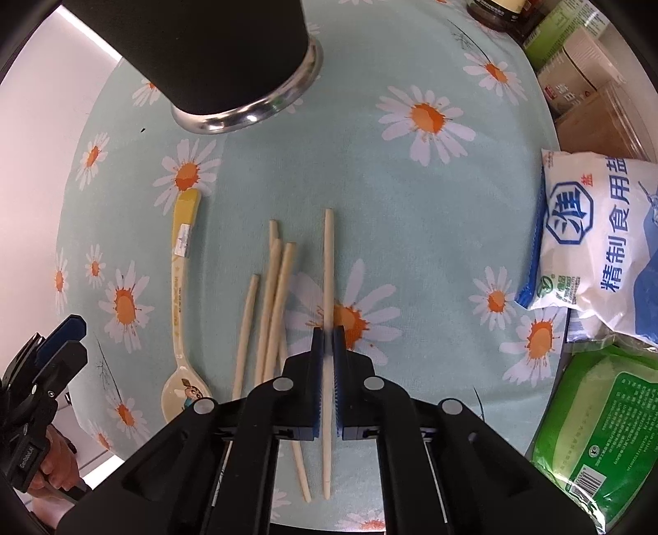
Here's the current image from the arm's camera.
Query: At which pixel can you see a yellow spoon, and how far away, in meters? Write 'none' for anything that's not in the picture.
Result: 177,305, 0.126 m
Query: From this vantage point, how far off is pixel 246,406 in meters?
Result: 0.065 m.
